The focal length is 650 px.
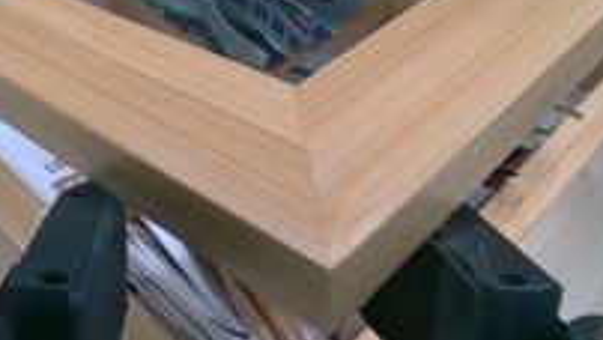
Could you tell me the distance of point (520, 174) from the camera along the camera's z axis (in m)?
0.186

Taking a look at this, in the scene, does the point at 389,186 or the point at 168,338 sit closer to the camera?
the point at 389,186

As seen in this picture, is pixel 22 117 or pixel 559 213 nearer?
pixel 22 117

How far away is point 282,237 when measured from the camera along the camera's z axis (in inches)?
3.00

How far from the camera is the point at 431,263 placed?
0.088 m

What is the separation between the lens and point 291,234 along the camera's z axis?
7.7cm

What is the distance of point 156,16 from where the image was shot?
0.659 ft

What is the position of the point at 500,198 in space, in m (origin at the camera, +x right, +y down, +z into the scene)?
(0.051, 0.008, 0.179)

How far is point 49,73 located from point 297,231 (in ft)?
0.165

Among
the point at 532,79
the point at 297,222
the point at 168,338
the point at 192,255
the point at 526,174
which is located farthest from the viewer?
the point at 526,174

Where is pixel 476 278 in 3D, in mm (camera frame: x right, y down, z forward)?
(20, 13, 79)

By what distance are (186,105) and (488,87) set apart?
1.68 inches

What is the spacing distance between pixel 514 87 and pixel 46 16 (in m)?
0.082

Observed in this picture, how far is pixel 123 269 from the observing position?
0.097 m

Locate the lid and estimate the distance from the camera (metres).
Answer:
[314,159], 0.086 metres

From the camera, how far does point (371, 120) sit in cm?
9.1

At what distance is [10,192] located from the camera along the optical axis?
0.146 meters

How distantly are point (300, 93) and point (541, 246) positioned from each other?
20.3 cm
